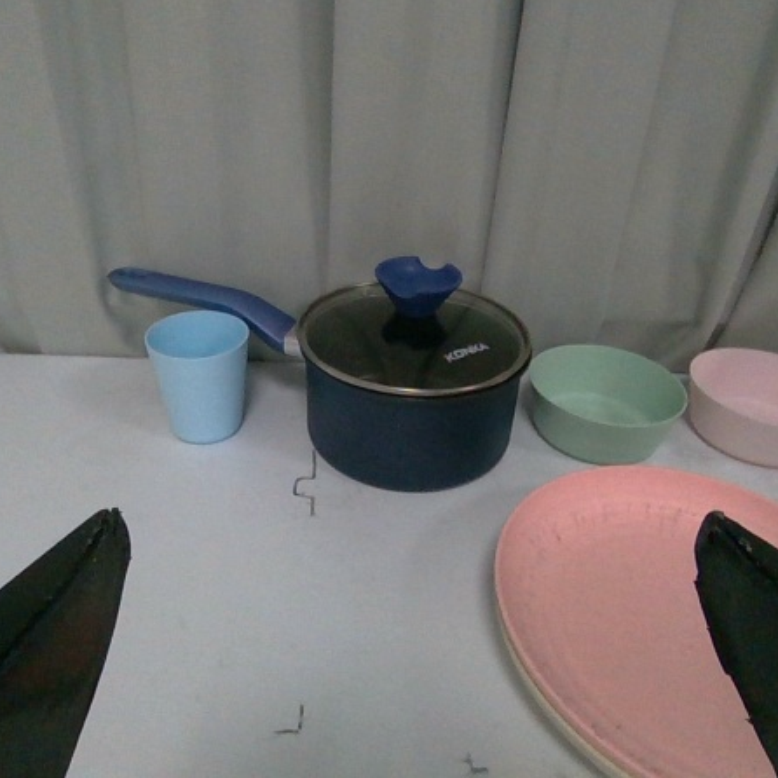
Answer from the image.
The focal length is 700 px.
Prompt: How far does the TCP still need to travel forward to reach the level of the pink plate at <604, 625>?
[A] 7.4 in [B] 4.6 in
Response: [A] 7.4 in

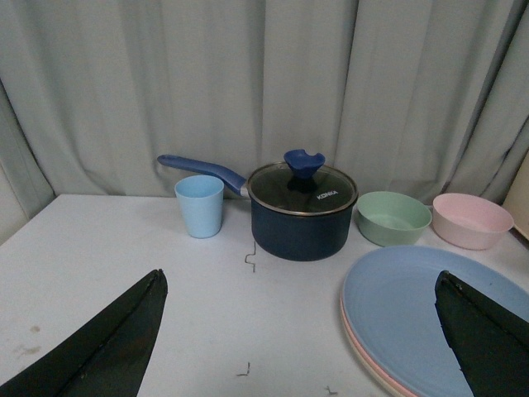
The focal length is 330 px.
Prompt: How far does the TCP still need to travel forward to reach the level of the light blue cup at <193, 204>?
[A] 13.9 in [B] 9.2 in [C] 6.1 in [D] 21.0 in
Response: [A] 13.9 in

